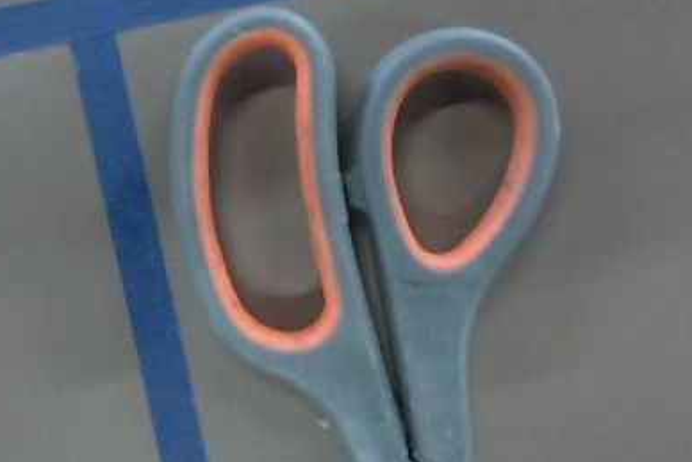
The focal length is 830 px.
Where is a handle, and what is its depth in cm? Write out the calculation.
Location: (330, 359)
Edges: (196, 283), (351, 253)
Span in the image = sqrt((351 - 196)^2 + (283 - 253)^2) = 158 px
True span ≈ 3.2 cm
Depth = focal length * true span / span in the image = 830 * 3.2 / 158 = 16.8 cm
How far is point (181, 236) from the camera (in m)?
0.174
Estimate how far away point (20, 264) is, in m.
0.176
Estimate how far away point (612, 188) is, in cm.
17.5
